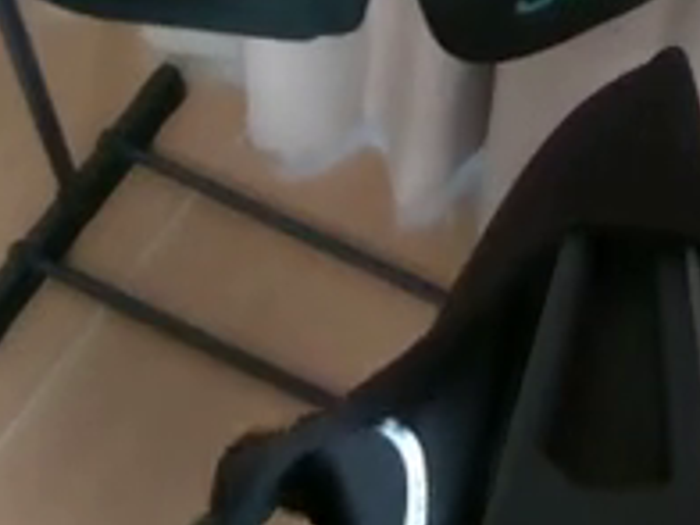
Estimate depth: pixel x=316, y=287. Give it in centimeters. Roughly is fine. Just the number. 141
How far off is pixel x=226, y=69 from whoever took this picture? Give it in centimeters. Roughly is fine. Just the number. 150
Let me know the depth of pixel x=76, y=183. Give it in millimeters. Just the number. 1420
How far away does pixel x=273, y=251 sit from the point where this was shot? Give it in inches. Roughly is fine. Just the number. 56
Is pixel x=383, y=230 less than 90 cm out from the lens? no
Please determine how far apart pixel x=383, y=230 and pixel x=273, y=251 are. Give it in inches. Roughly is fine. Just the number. 5
